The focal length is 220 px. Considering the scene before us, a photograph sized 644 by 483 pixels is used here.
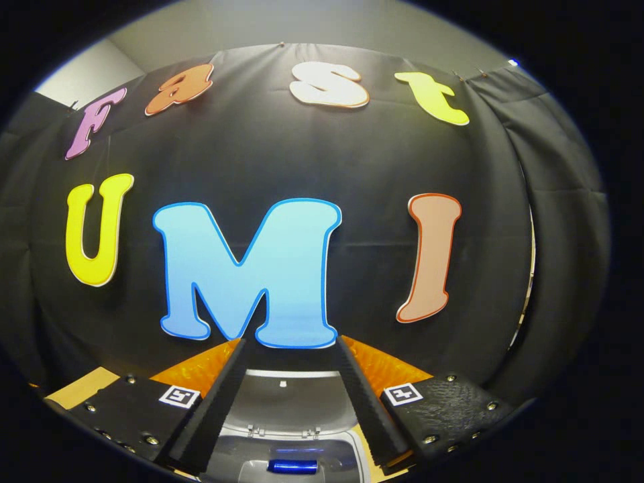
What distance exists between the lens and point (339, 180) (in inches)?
13.78

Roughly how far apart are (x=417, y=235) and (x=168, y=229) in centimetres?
44.8

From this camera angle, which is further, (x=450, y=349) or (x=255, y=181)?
(x=450, y=349)

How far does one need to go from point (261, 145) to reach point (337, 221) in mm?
206

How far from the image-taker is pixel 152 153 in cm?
30.9

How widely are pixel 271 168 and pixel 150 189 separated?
0.245 metres

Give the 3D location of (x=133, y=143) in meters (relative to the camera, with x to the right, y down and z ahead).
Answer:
(-0.422, -0.271, 0.302)

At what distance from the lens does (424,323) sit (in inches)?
15.37

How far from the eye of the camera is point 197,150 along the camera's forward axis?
12.72 inches

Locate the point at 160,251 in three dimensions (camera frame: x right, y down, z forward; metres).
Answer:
(-0.288, 0.018, 0.307)

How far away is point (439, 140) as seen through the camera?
0.392 meters

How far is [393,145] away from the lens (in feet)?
1.220

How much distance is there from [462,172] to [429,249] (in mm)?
233

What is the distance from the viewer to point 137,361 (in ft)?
1.001

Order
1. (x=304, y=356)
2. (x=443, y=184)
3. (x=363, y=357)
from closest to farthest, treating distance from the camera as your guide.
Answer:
(x=363, y=357) < (x=304, y=356) < (x=443, y=184)

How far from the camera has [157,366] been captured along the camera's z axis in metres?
0.313

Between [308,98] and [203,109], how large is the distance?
0.754 ft

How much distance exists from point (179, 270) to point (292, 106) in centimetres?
41.9

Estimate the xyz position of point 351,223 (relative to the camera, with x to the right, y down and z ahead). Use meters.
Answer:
(0.048, -0.033, 0.348)

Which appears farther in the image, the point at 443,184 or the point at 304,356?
the point at 443,184

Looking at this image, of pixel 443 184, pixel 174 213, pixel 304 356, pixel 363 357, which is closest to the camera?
pixel 363 357

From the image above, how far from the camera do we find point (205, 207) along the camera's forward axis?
31.5 centimetres

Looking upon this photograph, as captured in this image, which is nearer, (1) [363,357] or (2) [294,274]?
(1) [363,357]
